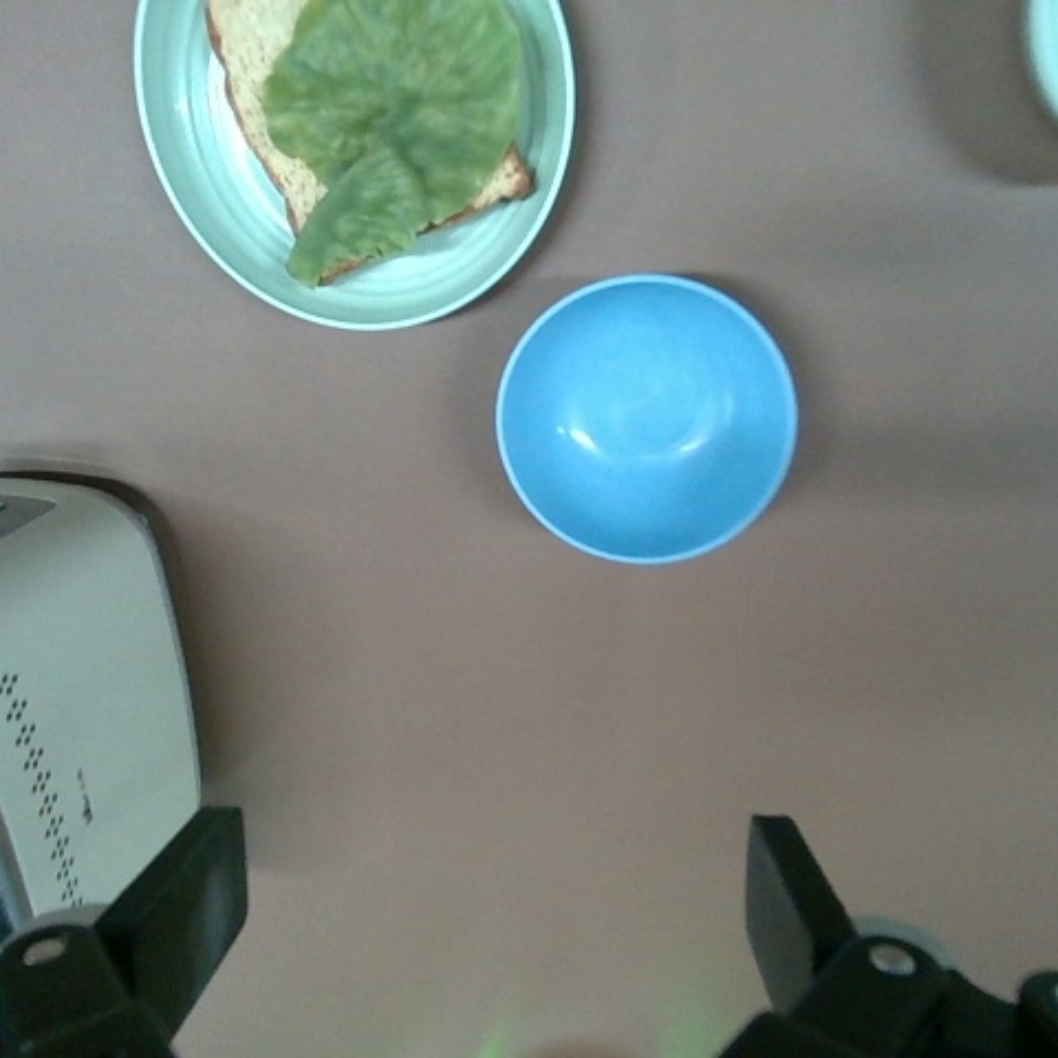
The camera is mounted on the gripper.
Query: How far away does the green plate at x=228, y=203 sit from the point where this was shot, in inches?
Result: approx. 16.2 in
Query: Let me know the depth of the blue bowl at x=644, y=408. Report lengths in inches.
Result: approx. 16.9 in
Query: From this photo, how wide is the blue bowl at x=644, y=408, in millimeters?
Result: approx. 137 mm
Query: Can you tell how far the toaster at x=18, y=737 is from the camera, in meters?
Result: approx. 0.379 m
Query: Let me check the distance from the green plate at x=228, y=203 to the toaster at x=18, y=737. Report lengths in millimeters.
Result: approx. 266 mm
